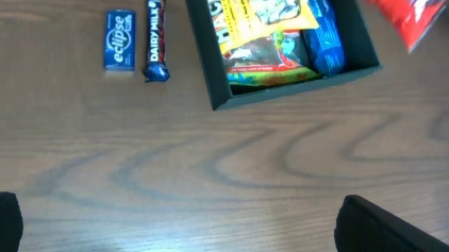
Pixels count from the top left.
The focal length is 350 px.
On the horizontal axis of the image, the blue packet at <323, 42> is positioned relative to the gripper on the right.
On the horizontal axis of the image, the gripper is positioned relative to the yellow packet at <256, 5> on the left.
